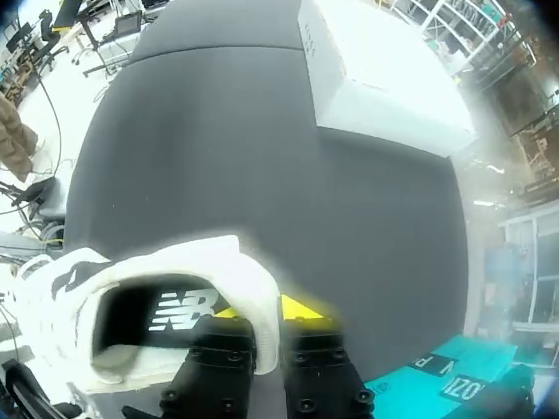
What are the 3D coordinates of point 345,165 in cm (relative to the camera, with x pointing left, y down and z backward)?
(-9.0, -6.1, -27.5)

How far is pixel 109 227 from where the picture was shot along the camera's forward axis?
0.687 feet

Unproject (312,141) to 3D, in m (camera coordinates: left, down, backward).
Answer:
(-0.045, -0.093, -0.276)

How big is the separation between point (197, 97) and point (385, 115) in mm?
271

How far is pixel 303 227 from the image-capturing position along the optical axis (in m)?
0.247

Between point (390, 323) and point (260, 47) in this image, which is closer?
point (390, 323)

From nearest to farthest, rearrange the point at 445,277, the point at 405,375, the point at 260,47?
the point at 405,375 → the point at 445,277 → the point at 260,47

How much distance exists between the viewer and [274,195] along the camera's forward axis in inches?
9.86

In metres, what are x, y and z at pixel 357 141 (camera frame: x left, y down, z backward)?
(-0.116, -0.102, -0.289)

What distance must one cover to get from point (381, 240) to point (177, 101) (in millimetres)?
356

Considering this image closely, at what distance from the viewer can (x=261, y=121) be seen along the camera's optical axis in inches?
10.70

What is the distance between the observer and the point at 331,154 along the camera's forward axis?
27.6 centimetres

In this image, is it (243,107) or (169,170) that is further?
(243,107)

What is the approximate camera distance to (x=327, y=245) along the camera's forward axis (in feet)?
0.810

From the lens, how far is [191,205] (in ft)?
0.765

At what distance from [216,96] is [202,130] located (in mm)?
66

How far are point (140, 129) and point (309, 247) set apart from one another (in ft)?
0.947

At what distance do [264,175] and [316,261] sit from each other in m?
0.120

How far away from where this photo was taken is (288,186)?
0.256 m

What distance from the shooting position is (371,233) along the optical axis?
0.852 ft

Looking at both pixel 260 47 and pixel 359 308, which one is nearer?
pixel 359 308

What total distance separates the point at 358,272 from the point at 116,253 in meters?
0.309

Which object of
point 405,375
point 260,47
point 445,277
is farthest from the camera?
point 260,47
